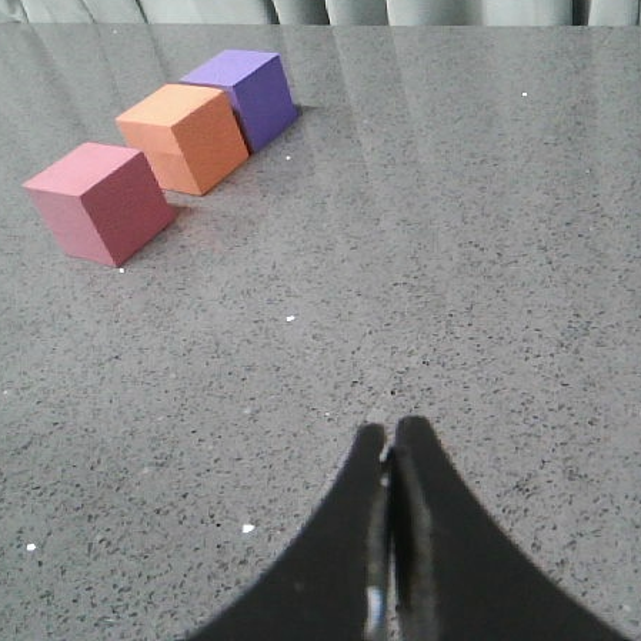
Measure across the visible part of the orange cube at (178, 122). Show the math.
Physical size: about 8.7 cm
Opposite edges: (157, 90), (218, 181)
Size in pixels = sqrt((218 - 157)^2 + (181 - 90)^2) = 110 px
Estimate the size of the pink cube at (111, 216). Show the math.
Physical size: about 8.2 cm
Opposite edges: (70, 153), (135, 251)
Size in pixels = sqrt((135 - 70)^2 + (251 - 153)^2) = 118 px
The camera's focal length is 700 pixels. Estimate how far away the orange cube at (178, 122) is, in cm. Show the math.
Depth = focal length * physical size / size in pixels = 700 * 8.7 / 110 = 55.4 cm
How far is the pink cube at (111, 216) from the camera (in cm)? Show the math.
Depth = focal length * physical size / size in pixels = 700 * 8.2 / 118 = 48.6 cm
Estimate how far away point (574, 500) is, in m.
0.291
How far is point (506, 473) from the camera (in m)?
0.307
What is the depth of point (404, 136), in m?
0.558
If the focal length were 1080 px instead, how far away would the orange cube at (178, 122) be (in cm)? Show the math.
Depth = focal length * physical size / size in pixels = 1080 * 8.7 / 110 = 85.4 cm
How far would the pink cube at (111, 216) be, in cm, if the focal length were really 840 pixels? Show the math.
Depth = focal length * physical size / size in pixels = 840 * 8.2 / 118 = 58.4 cm
